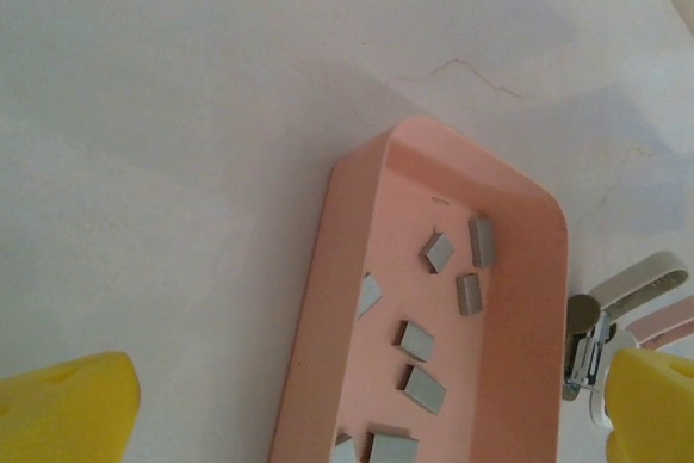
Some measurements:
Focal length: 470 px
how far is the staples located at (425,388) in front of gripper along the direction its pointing 9 cm along the approach axis.
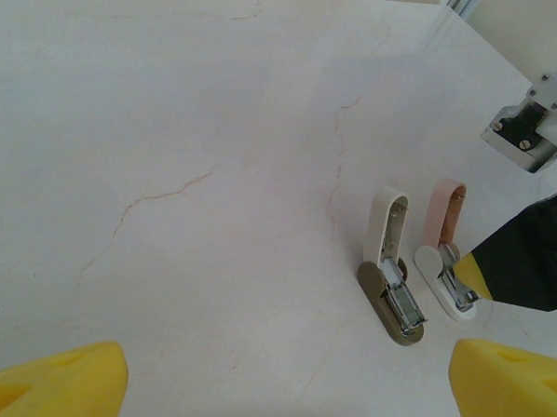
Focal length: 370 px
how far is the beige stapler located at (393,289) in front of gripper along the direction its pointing 15 cm along the approach axis.
